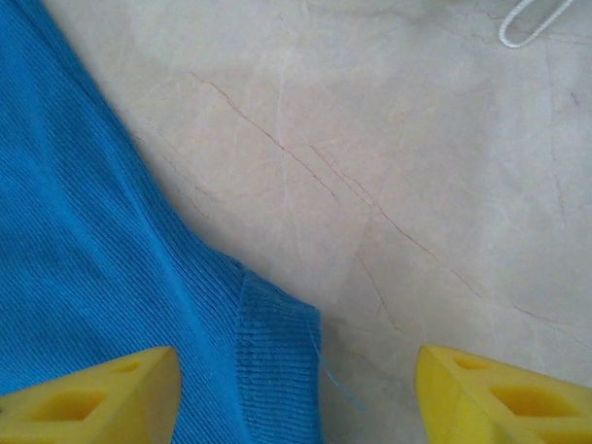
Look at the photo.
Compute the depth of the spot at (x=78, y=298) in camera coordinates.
The depth is 13.9 cm.
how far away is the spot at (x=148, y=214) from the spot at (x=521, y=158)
approx 12.6 cm
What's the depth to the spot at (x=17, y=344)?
14.1 cm.
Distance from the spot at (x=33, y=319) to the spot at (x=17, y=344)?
They're about 1.1 cm apart.
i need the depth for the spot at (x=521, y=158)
Maybe 12.1 cm.
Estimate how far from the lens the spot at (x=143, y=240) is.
About 13.7 cm from the camera.
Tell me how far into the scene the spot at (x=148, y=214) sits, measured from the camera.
Somewhere near 13.4 cm.
